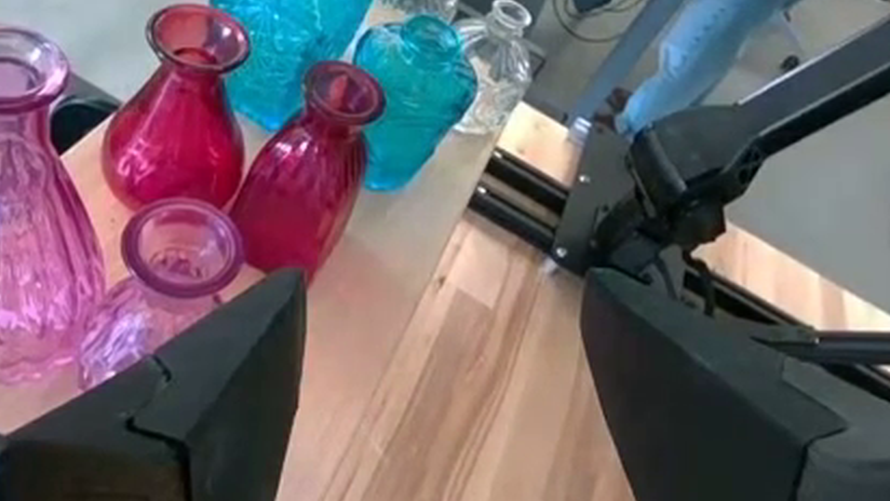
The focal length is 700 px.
For my lab report, what is the width of the ribbed red vase at (292, 208), in inches?
1.8 inches
Compare the pink vase at (9, 273) with the ribbed red vase at (292, 208): which one is closer to the camera?
the pink vase
